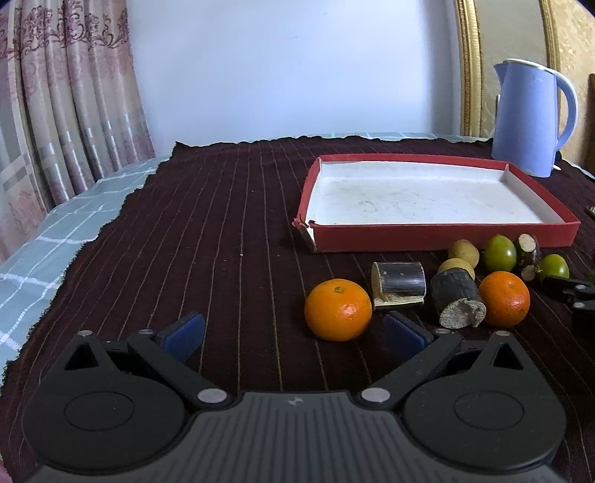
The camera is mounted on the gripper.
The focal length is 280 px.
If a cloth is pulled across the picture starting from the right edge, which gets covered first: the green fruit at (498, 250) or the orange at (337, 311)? The green fruit
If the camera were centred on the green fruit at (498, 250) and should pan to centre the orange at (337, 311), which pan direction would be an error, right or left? Right
